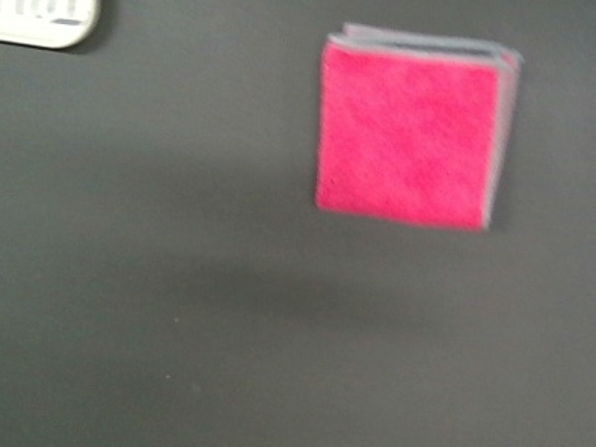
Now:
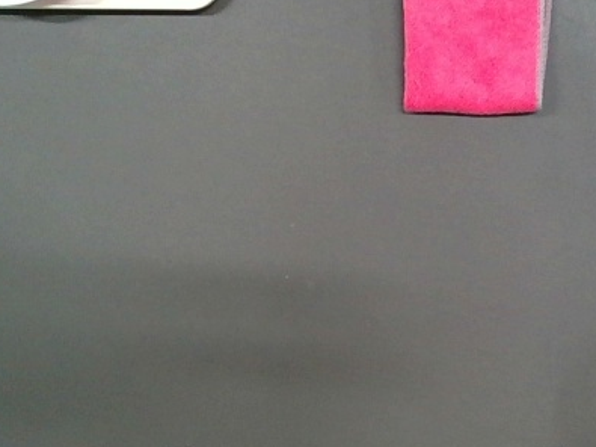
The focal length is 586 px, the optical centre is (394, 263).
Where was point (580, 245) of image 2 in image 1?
[519, 384]
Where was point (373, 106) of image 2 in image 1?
[281, 194]
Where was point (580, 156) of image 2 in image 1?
[530, 284]
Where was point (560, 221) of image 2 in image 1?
[498, 355]
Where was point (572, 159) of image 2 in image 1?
[520, 286]
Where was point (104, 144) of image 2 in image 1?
out of view
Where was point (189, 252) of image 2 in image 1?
[50, 337]
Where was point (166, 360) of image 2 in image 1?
out of view
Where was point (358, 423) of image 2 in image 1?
out of view
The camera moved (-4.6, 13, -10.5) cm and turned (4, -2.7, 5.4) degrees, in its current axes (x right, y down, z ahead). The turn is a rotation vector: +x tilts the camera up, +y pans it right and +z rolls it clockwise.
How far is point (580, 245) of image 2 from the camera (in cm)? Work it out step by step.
Same point in image 1: (519, 384)
Lens distortion: small
Corrected for the turn = (519, 384) rotated by (-4, 2.7, -5.4) degrees = (564, 415)
Disparity in y = 415 - 245 = 170 px
Pixels from centre = 415 - 263 = 152 px
Depth = (focal length * move down - pixels from centre * move ahead) / disparity = (586 * 13 - 152 * (-10.5)) / 170 = (7618 - (-1596)) / 170 = 9214 / 170 = 54.2 cm
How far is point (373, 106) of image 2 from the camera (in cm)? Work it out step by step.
Same point in image 1: (281, 194)
Lens distortion: small
Corrected for the turn = (281, 194) rotated by (-4, 2.7, -5.4) degrees = (306, 245)
Disparity in y = 245 - 106 = 139 px
Pixels from centre = 245 - 263 = -18 px
Depth = (focal length * move down - pixels from centre * move ahead) / disparity = (586 * 13 - (-18) * (-10.5)) / 139 = (7618 - 189) / 139 = 7429 / 139 = 53.4 cm
